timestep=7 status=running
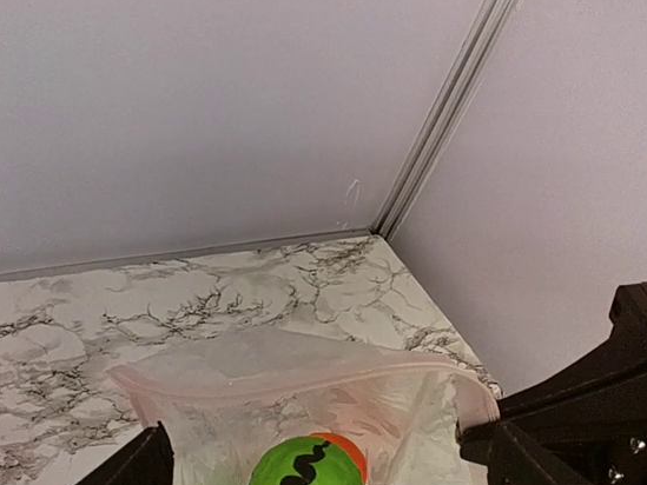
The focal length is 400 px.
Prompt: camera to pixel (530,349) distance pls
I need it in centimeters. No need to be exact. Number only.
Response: 51

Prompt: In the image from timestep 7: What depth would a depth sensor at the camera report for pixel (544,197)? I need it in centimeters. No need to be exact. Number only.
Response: 48

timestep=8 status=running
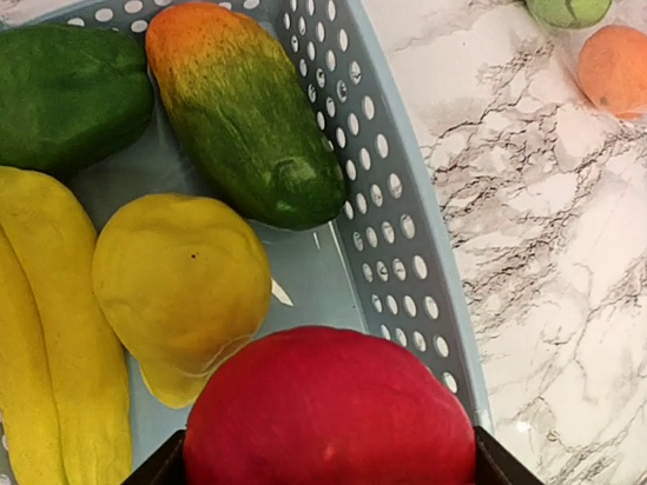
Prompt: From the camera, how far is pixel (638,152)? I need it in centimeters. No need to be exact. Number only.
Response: 28

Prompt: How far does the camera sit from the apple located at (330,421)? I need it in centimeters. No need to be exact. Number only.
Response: 7

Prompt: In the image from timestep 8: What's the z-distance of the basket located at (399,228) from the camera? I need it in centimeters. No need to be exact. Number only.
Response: 14

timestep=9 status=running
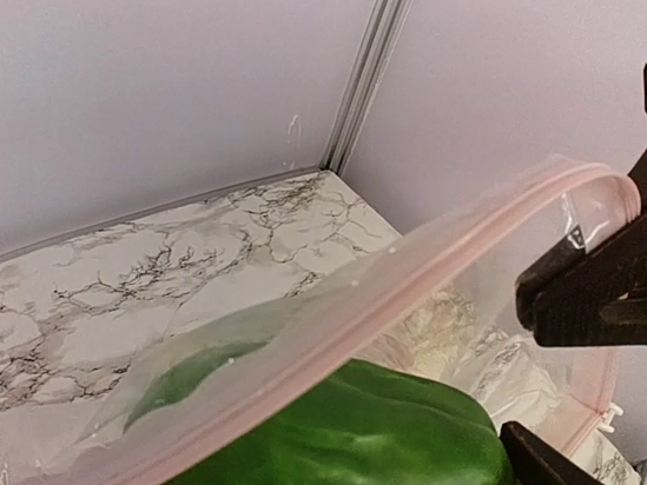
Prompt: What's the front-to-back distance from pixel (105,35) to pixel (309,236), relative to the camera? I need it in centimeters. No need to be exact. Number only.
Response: 21

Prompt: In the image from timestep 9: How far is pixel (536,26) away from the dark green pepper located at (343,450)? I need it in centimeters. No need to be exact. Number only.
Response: 51

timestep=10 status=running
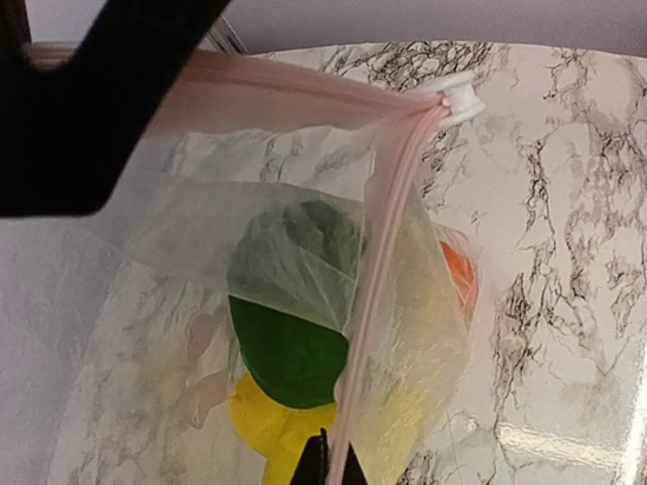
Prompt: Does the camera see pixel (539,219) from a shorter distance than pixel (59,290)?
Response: Yes

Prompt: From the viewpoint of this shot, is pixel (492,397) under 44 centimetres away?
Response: Yes

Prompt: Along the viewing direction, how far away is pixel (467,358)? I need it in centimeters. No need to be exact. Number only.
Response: 29

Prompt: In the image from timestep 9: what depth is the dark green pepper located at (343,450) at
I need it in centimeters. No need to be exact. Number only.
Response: 7

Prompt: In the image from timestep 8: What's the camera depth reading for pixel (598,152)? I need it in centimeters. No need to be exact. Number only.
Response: 26

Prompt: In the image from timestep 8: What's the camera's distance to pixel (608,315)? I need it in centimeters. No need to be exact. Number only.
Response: 25

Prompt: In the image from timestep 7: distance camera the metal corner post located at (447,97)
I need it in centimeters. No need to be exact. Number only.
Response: 57

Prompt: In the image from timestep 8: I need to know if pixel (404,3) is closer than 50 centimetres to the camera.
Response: Yes

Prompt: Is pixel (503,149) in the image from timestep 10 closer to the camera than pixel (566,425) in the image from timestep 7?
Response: No

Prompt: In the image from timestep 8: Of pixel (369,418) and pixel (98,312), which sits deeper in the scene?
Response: pixel (98,312)

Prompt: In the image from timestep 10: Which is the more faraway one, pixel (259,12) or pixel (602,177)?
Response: pixel (259,12)

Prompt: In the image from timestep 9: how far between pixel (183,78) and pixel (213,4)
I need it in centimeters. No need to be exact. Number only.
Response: 9

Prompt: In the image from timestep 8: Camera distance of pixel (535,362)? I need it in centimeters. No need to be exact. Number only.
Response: 23

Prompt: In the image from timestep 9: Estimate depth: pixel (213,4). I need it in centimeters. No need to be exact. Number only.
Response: 37

